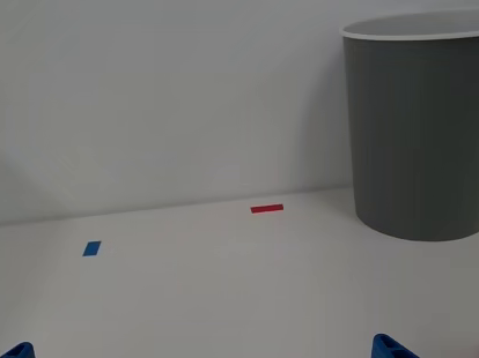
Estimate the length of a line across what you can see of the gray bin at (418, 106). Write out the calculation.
Physical size: about 28.1 cm
Edge pixels: (414, 15), (414, 239)
Size in pixels = 239 - 15 = 224 px
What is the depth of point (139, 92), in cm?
61.2
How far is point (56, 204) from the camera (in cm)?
69.3
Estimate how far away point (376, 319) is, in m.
0.42
